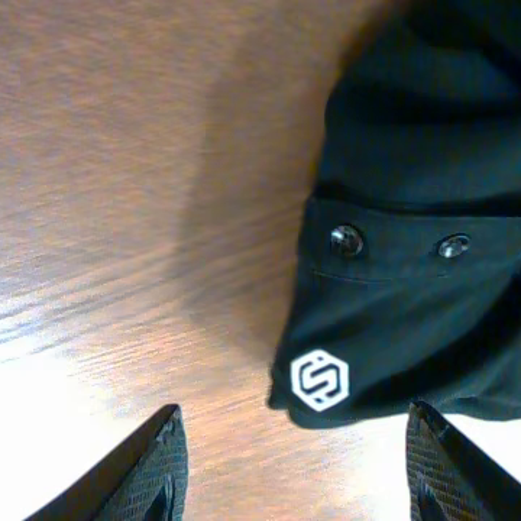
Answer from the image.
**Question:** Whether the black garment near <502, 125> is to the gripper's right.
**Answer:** Yes

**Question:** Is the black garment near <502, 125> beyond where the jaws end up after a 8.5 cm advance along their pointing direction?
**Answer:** Yes

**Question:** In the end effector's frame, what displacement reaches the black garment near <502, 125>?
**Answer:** Right 8.0 cm; up 4.0 cm; forward 11.8 cm

